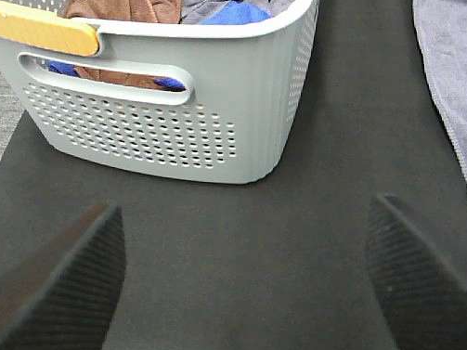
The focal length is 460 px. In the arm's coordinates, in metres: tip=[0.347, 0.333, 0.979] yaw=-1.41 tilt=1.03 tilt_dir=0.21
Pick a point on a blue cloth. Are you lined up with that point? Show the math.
Blue cloth: pixel (236, 14)
Going straight down, the gripper lands: below the image
Offset right in the image ≈ -0.016 m
Offset up in the image ≈ 0.323 m
Image right, in the arm's axes = (cos(yaw), sin(yaw)) = (cos(-1.41), sin(-1.41)) = (0.160, -0.987)
Image up, in the arm's axes = (-sin(yaw), cos(yaw)) = (0.987, 0.160)
Move = offset right × image right + offset up × image up = -0.016 × (0.160, -0.987) + 0.323 × (0.987, 0.160) = (0.316, 0.067) m
New position = tip + move = (0.347, 0.333) + (0.316, 0.067) = (0.663, 0.400) m
Length of the move = √(0.316² + 0.067²) = 0.323 m
Lined up (within 0.02 m)? 0.323 ≥ 0.02, so no
